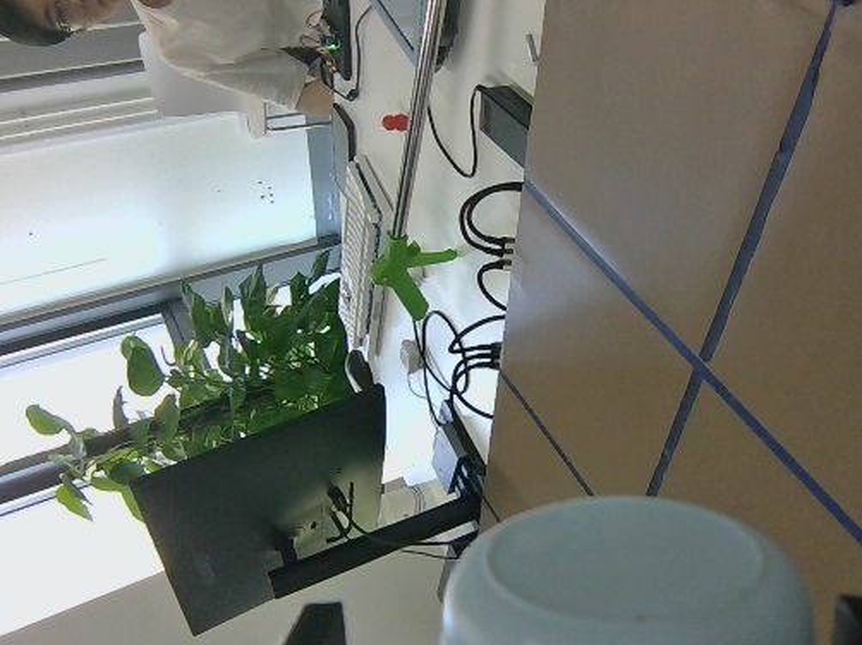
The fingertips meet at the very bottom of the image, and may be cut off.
Is the fingertip distance to the white cup shorter than 7 cm? Answer yes or no.

Yes

